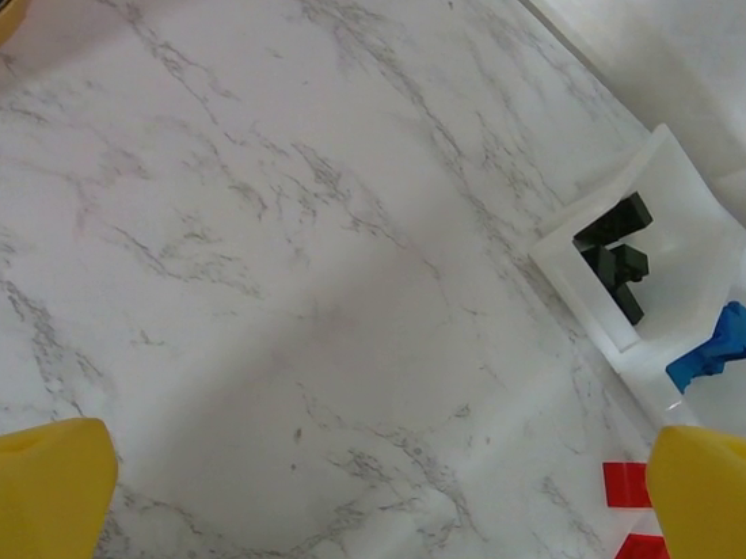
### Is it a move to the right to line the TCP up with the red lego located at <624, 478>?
Yes

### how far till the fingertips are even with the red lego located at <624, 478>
Estimated 20.3 centimeters.

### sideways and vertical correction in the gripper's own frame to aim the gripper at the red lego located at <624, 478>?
You'd move 18.1 centimeters to the right and 24.5 centimeters down.

